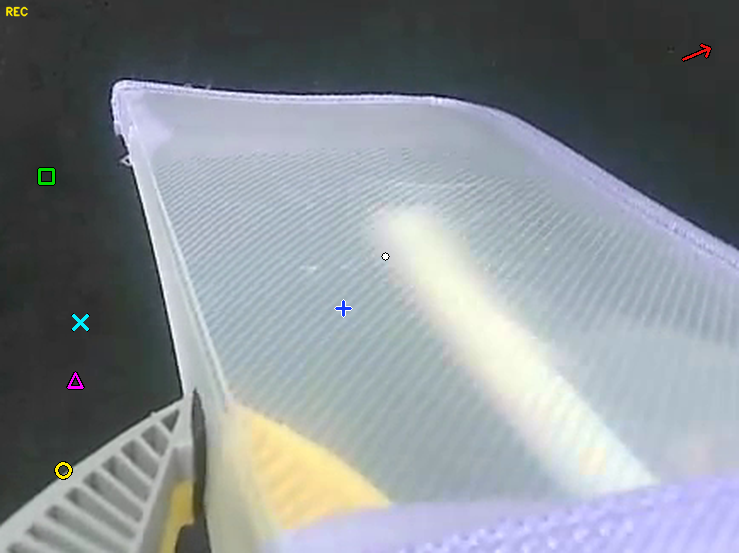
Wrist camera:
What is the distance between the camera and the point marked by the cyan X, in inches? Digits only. 9.6
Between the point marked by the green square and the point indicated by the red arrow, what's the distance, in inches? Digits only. 9.9
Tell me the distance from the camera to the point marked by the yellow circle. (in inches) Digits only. 9.4
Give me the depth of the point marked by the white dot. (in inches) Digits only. 9.5
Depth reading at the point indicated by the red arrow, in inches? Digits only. 12.5
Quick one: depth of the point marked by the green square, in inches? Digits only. 9.7
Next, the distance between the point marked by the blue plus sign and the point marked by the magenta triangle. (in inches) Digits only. 3.7
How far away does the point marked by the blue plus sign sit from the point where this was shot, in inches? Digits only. 8.6
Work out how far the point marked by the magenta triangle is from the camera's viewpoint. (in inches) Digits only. 9.5
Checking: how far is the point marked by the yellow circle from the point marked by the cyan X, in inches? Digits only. 1.9
